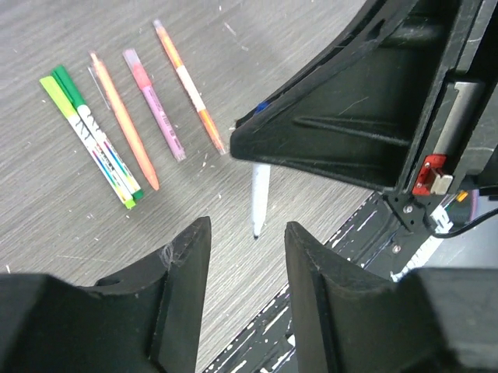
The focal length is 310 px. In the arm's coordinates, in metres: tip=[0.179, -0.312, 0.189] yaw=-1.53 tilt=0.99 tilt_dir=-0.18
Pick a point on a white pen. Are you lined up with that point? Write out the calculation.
White pen: at (260, 170)
Where the gripper would land, going straight down: (189, 215)
Error right in the image ≈ 0.011 m
Error up in the image ≈ 0.027 m
Image right, in the arm's axes = (cos(yaw), sin(yaw)) = (cos(-1.53), sin(-1.53)) = (0.041, -0.999)
Image up, in the arm's axes = (-sin(yaw), cos(yaw)) = (0.999, 0.041)
Move = error right · image right + error up · image up = 0.011 · (0.041, -0.999) + 0.027 · (0.999, 0.041) = (0.027, -0.010) m
New position = tip + move = (0.179, -0.312) + (0.027, -0.010) = (0.206, -0.322) m
Length of the move = √(0.027² + (-0.010)²) = 0.029 m
Lined up (within 0.02 m)? 0.029 ≥ 0.02, so no
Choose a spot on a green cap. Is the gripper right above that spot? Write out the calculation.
Green cap: at (59, 73)
Where the gripper would land, going straight down: (189, 215)
Error right in the image ≈ -0.124 m
Error up in the image ≈ 0.128 m
Image right, in the arm's axes = (cos(yaw), sin(yaw)) = (cos(-1.53), sin(-1.53)) = (0.041, -0.999)
Image up, in the arm's axes = (-sin(yaw), cos(yaw)) = (0.999, 0.041)
Move = error right · image right + error up · image up = -0.124 · (0.041, -0.999) + 0.128 · (0.999, 0.041) = (0.123, 0.129) m
New position = tip + move = (0.179, -0.312) + (0.123, 0.129) = (0.302, -0.183) m
Length of the move = √(0.123² + 0.129²) = 0.178 m
Lined up (within 0.02 m)? 0.178 ≥ 0.02, so no
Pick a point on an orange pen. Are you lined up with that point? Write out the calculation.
Orange pen: at (121, 114)
Where the gripper would land, going straight down: (189, 215)
Error right in the image ≈ -0.069 m
Error up in the image ≈ 0.096 m
Image right, in the arm's axes = (cos(yaw), sin(yaw)) = (cos(-1.53), sin(-1.53)) = (0.041, -0.999)
Image up, in the arm's axes = (-sin(yaw), cos(yaw)) = (0.999, 0.041)
Move = error right · image right + error up · image up = -0.069 · (0.041, -0.999) + 0.096 · (0.999, 0.041) = (0.093, 0.073) m
New position = tip + move = (0.179, -0.312) + (0.093, 0.073) = (0.272, -0.239) m
Length of the move = √(0.093² + 0.073²) = 0.118 m
Lined up (within 0.02 m)? 0.118 ≥ 0.02, so no
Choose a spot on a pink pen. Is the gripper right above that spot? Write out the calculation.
Pink pen: at (130, 56)
Where the gripper would land, going straight down: (189, 215)
Error right in the image ≈ -0.065 m
Error up in the image ≈ 0.156 m
Image right, in the arm's axes = (cos(yaw), sin(yaw)) = (cos(-1.53), sin(-1.53)) = (0.041, -0.999)
Image up, in the arm's axes = (-sin(yaw), cos(yaw)) = (0.999, 0.041)
Move = error right · image right + error up · image up = -0.065 · (0.041, -0.999) + 0.156 · (0.999, 0.041) = (0.153, 0.071) m
New position = tip + move = (0.179, -0.312) + (0.153, 0.071) = (0.332, -0.241) m
Length of the move = √(0.153² + 0.071²) = 0.169 m
Lined up (within 0.02 m)? 0.169 ≥ 0.02, so no
